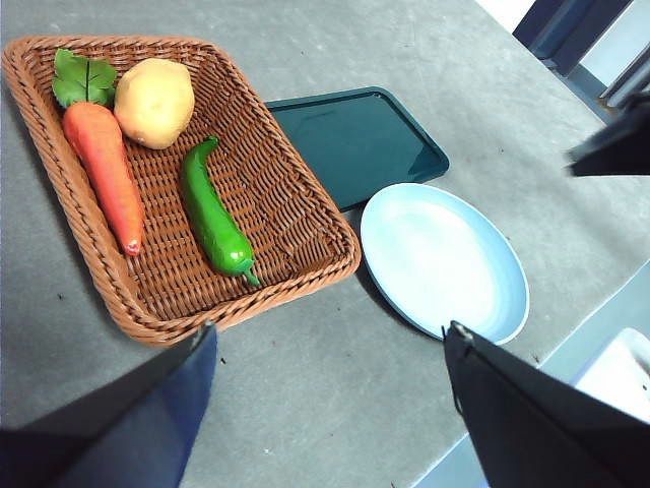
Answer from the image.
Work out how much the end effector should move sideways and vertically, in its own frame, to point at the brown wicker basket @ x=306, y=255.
left 2.3 cm; down 7.8 cm

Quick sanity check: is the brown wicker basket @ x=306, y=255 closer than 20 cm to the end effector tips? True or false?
false

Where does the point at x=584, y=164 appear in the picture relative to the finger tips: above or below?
above

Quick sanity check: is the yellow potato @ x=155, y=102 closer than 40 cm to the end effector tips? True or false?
true

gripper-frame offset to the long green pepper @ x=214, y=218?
left 9.4 cm; down 3.7 cm; forward 23.5 cm

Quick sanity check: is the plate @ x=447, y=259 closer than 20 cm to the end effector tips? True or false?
false

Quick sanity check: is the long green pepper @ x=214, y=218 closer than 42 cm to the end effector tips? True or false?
true

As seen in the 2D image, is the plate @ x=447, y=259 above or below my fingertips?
above

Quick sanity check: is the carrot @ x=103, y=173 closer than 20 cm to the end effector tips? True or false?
false

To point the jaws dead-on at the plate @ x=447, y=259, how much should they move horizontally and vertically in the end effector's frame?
right 12.6 cm; down 12.2 cm

